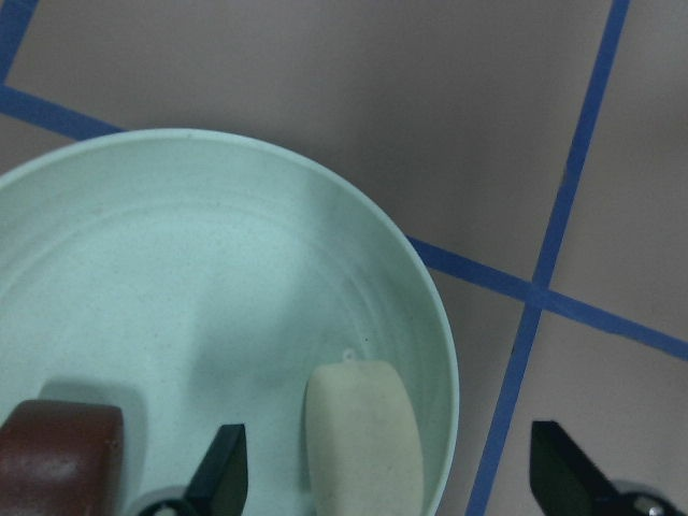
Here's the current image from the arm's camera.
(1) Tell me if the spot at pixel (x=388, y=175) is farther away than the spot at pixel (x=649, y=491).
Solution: No
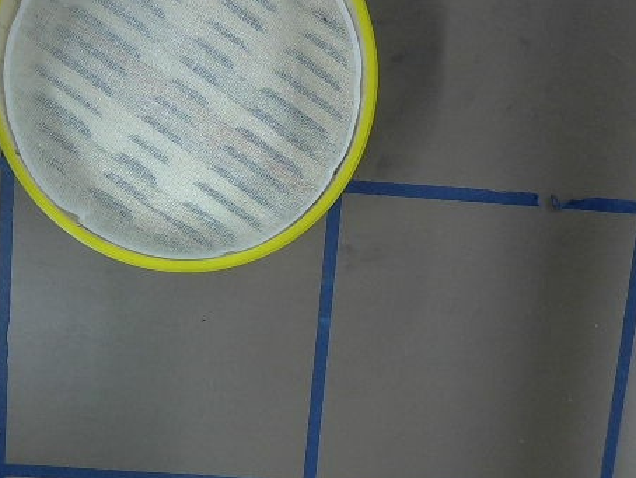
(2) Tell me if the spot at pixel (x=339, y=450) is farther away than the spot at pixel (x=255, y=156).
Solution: Yes
